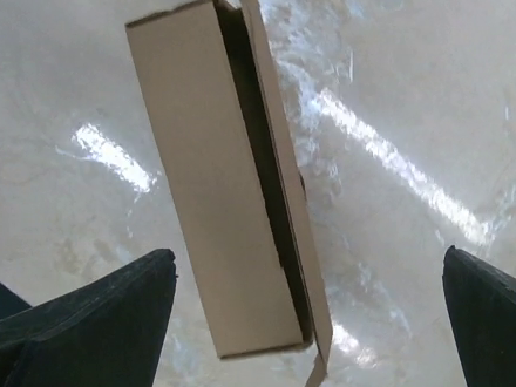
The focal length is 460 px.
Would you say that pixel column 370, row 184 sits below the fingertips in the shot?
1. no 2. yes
1.
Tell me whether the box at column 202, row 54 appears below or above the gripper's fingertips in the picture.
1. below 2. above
2.
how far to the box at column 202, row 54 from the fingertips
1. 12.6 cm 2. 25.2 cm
1.
